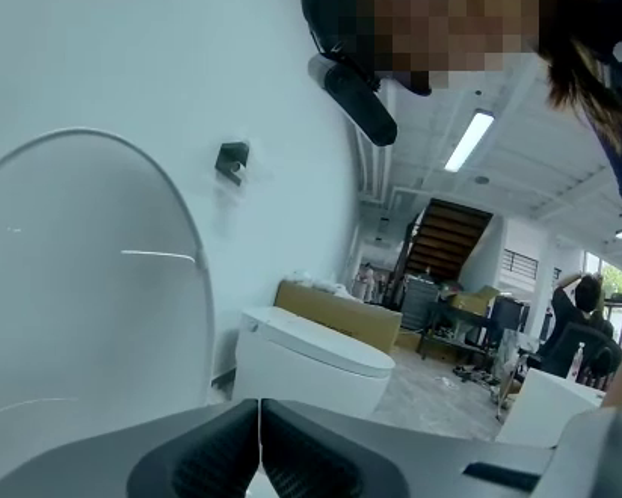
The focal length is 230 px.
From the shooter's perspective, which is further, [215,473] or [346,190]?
[346,190]

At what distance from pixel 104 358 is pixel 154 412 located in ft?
0.378

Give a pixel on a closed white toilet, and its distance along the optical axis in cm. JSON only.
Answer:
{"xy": [313, 356], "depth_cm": 83.6}

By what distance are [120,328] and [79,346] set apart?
2.20 inches

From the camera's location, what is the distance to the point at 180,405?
0.838 feet

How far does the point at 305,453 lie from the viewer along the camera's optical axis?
0.205 ft

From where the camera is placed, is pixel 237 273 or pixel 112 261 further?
pixel 237 273

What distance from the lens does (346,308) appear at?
1.452m

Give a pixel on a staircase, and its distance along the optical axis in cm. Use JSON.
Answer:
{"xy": [450, 233], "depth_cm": 479.2}

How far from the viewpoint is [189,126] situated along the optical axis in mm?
656

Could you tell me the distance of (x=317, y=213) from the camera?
219.6cm

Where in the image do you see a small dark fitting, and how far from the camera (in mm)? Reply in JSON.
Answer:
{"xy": [233, 160], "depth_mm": 792}

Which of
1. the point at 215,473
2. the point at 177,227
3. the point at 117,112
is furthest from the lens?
the point at 117,112

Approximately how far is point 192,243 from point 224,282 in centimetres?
72.7

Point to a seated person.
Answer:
(588, 293)

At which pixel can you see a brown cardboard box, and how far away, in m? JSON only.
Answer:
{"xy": [338, 311], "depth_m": 1.457}

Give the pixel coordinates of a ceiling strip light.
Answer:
(471, 141)

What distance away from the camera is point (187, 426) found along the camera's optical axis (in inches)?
2.28

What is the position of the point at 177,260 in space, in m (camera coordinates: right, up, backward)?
(-0.189, -0.012, -0.290)

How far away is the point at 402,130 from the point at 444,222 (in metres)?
2.429

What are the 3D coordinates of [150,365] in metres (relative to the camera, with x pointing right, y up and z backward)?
(-0.216, -0.157, -0.233)

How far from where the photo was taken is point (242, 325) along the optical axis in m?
0.950

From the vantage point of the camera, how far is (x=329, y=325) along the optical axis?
1.439 metres
